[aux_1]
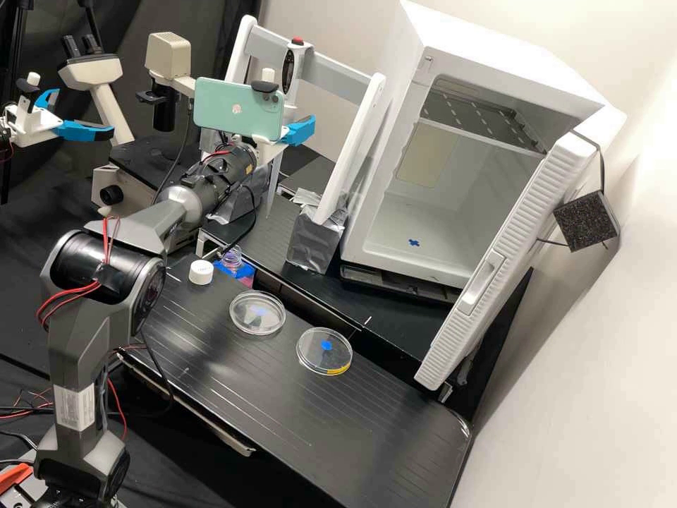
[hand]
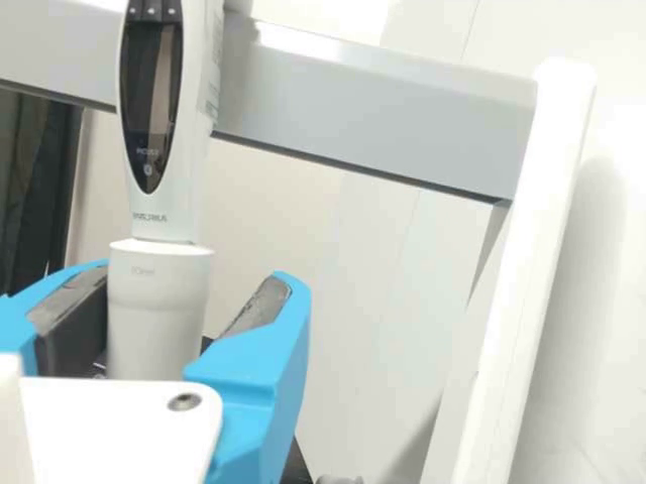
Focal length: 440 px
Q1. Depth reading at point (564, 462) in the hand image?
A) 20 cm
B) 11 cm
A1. A

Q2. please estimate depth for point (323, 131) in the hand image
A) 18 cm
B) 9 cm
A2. A

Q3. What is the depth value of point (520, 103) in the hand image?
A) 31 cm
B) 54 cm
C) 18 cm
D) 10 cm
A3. C

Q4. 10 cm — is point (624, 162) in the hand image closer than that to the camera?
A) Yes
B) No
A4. B

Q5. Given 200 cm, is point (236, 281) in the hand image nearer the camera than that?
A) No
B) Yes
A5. B

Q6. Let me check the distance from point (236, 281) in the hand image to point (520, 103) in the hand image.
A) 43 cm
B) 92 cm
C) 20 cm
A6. B

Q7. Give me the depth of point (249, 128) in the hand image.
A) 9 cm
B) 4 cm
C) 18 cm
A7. C

